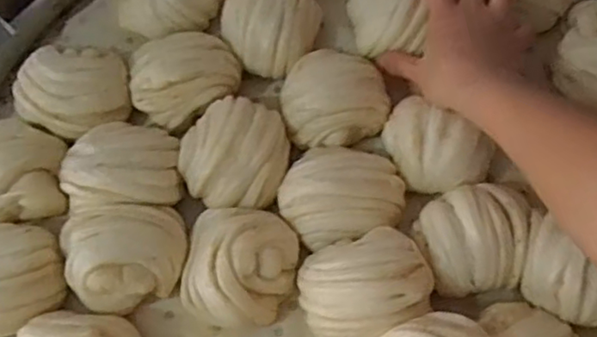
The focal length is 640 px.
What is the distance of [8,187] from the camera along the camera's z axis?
543 mm

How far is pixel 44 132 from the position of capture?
57.7 centimetres

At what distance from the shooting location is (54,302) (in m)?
0.520

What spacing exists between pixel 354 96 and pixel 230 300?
20.2cm

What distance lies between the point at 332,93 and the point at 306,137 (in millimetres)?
45

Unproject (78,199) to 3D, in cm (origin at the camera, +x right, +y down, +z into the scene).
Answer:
(-18.5, 2.6, 54.1)

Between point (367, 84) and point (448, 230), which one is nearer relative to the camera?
point (448, 230)

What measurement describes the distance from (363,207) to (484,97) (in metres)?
0.129

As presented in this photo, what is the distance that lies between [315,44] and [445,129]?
0.163 m

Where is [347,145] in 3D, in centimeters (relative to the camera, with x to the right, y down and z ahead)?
(4.4, -2.1, 56.9)

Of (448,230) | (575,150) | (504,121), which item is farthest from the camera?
(448,230)

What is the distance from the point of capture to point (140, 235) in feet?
1.670

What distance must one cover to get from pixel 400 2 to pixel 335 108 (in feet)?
0.369

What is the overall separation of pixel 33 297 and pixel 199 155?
17.2 centimetres

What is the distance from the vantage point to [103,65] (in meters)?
0.573

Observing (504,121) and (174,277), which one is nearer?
(504,121)

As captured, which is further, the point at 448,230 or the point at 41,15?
the point at 41,15

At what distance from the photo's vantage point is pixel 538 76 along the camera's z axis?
0.598 m

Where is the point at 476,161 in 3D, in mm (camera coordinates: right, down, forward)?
(148, -6, 527)

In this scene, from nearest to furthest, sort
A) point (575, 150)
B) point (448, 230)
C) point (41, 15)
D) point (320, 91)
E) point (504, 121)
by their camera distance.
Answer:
point (575, 150) < point (504, 121) < point (448, 230) < point (320, 91) < point (41, 15)

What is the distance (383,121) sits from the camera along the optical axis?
56.9 cm

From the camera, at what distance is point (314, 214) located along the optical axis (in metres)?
0.516

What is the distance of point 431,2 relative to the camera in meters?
0.541
